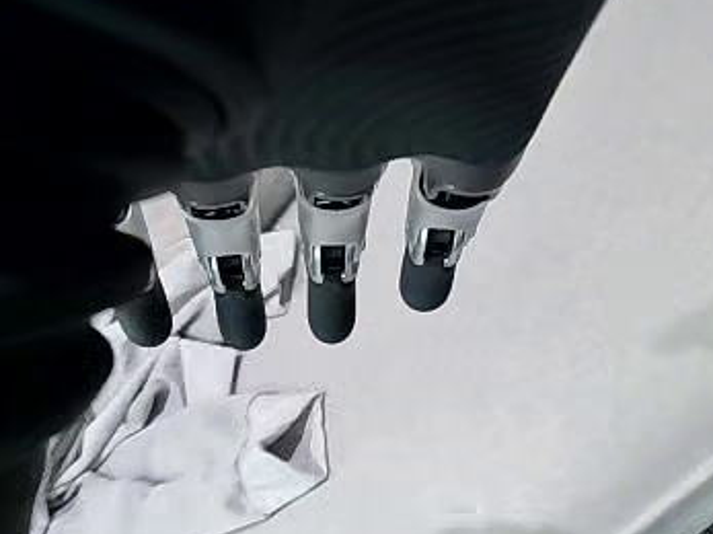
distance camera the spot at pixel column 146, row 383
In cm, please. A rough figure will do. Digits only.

52

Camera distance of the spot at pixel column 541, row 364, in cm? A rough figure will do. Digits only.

34

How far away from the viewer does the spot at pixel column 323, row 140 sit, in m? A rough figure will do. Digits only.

0.09

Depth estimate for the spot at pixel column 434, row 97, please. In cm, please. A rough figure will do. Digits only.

8

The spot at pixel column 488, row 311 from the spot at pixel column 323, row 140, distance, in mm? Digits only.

301

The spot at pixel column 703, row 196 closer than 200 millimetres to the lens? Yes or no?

No.

